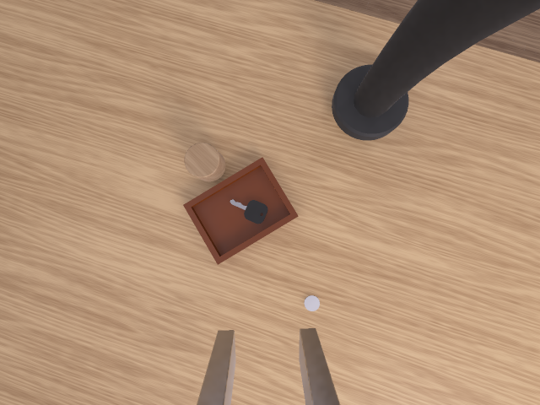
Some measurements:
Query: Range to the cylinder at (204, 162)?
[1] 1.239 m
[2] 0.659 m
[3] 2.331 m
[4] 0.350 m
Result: 4
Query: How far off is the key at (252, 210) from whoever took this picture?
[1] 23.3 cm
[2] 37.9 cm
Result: 2
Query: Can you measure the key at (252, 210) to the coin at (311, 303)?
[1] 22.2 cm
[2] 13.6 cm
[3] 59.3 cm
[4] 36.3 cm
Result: 2
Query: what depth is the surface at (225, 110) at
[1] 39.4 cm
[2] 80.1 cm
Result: 1
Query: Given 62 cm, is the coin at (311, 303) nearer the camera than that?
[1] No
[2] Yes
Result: 2
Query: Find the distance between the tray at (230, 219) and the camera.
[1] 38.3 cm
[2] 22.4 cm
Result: 1
